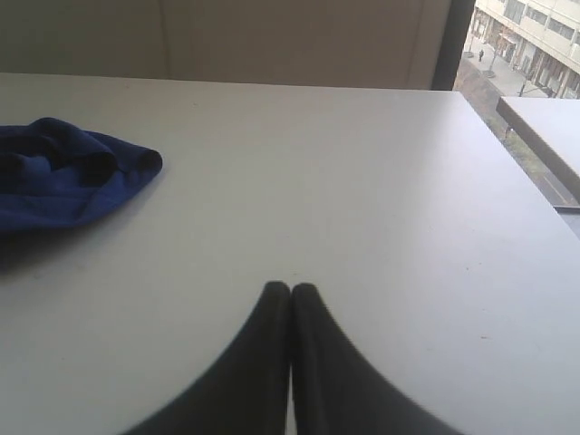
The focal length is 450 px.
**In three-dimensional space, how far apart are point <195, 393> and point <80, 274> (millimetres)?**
~324 millimetres.

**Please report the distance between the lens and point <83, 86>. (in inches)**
~27 inches.

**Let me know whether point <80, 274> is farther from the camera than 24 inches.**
No.

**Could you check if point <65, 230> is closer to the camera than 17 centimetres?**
No.

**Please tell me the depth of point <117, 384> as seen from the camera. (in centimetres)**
~28 centimetres.

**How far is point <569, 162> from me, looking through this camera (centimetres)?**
~59 centimetres.

